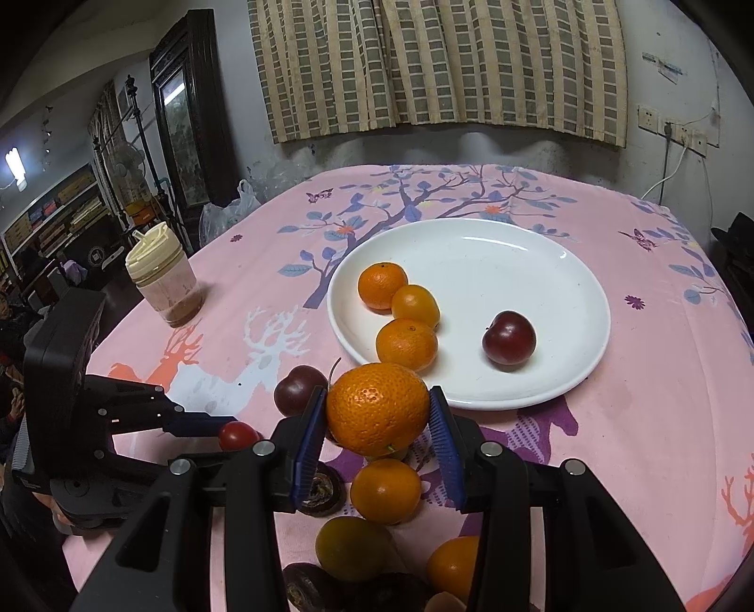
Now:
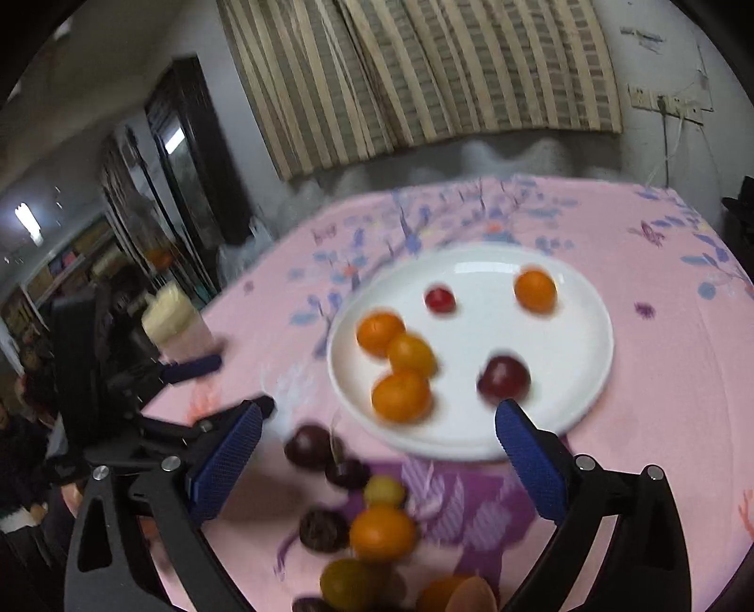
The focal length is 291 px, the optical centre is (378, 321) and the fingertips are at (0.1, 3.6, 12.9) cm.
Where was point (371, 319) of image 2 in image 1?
[375, 271]
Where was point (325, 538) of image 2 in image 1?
[321, 494]
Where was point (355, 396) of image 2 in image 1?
[356, 343]
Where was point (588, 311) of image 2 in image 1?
[588, 293]
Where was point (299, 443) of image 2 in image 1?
[290, 389]
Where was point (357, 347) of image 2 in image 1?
[358, 297]
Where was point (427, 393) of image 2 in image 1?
[435, 345]
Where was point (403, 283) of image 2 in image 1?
[408, 242]
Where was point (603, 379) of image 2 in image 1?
[601, 353]
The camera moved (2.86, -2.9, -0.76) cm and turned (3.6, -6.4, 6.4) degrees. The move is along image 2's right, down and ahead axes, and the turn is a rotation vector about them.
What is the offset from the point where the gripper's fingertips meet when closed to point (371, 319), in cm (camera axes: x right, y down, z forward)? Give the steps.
In image 1: (375, 271)
Lens distortion: small
With the camera's turn undone = (375, 271) rotated by (-3.6, 6.4, -6.4) degrees = (403, 288)
Disparity in x = 403 − 371 = 32 px
Pixels from centre = 403 − 378 = 25 px
Depth = (focal length × move right − pixels from centre × move ahead) / disparity = (291 × 2.86 − 25 × (-0.76)) / 32 = (832.26 − (-19)) / 32 = 851.26 / 32 = 26.6 cm
Right of the camera = (x − centre x) × depth / focal length = (371 − 378) × 26.6 / 291 = -0.6 cm
Down from the camera = (y − centre y) × depth / focal length = (319 − 321) × 26.6 / 291 = -0.2 cm
Offset = (right, down, depth) − fingertips = (-0.6, -0.2, 26.6) − (0.1, 3.6, 12.9) = (-0.7, -3.8, 13.7) cm
Between the fingers? no
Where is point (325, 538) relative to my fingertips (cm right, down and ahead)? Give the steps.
In image 1: (321, 494)
Lens distortion: too large to triangulate
Estimated depth ≈ 14.5 cm
Right of the camera ≈ -3.4 cm
Down from the camera ≈ 13.9 cm
Offset = (right, down, depth) − fingertips = (-3.4, 13.9, 14.5) − (0.1, 3.6, 12.9) = (-3.5, 10.3, 1.6) cm
Between the fingers? no
